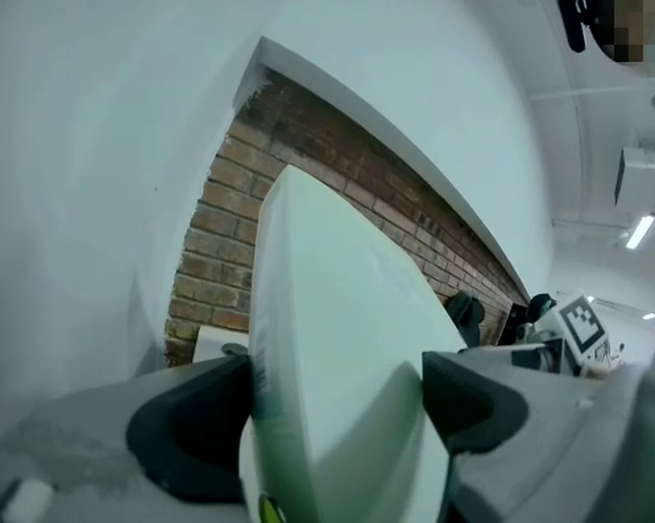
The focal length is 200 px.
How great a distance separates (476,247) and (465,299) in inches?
14.98

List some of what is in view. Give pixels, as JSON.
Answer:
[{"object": "folder", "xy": [331, 361]}]

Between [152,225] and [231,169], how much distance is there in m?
0.246

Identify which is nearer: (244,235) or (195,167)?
(195,167)

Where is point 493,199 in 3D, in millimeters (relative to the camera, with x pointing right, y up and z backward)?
(770, 283, -733)

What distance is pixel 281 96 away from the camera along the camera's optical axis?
1.407ft

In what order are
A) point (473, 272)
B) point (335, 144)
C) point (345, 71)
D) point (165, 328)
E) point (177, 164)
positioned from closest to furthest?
point (177, 164) → point (345, 71) → point (165, 328) → point (335, 144) → point (473, 272)

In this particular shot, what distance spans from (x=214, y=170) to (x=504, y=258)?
1536 millimetres

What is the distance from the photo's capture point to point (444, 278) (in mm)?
892

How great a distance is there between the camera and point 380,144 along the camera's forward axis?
1.926 ft

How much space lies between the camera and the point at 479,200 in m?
0.672

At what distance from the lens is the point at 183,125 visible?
216 millimetres

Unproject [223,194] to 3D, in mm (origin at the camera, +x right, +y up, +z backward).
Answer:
(-249, 159, -430)

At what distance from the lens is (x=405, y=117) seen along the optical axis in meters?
0.435

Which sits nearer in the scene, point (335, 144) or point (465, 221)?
point (335, 144)

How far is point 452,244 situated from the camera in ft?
2.858

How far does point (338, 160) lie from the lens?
538 mm

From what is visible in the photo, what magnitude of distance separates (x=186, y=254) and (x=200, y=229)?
0.069 m
